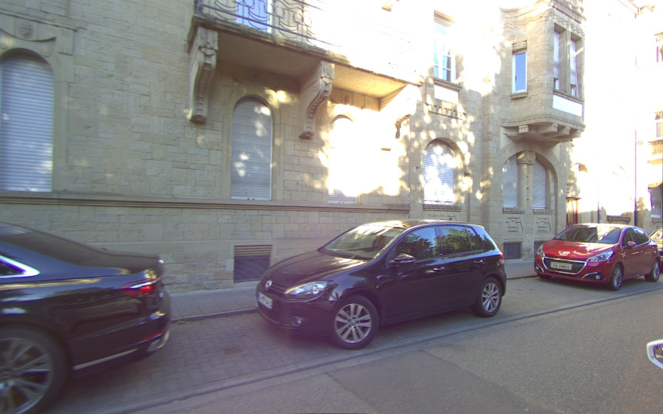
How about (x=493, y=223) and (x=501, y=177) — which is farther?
(x=501, y=177)

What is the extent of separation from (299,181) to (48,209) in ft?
14.3

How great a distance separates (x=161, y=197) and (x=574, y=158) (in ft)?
51.4

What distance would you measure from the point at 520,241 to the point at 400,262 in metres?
9.68

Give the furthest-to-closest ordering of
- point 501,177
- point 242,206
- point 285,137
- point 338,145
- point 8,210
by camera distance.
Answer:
point 501,177, point 338,145, point 285,137, point 242,206, point 8,210

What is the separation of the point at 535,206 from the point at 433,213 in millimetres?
5353

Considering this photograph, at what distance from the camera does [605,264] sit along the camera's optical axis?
760 cm

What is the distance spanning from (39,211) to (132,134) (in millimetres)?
1787

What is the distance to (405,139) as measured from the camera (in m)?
9.11

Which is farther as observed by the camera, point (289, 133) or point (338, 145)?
point (338, 145)

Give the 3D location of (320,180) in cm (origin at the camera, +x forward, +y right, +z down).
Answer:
(784, -30, -64)

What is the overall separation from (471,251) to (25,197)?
22.5ft

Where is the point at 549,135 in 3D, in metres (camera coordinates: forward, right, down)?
(11.39, 7.23, -2.40)

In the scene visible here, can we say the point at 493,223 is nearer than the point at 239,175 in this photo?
No

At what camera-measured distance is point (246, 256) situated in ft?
22.9

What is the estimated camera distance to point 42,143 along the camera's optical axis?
18.0 feet

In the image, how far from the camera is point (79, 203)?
552 centimetres

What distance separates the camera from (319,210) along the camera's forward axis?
306 inches

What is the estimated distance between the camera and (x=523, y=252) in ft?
39.4

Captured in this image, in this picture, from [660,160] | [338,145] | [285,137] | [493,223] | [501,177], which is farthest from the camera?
[660,160]

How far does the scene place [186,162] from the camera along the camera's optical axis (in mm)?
6355

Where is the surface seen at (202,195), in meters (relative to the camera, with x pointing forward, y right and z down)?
(6.53, -2.52, -0.25)

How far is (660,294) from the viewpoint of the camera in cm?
741
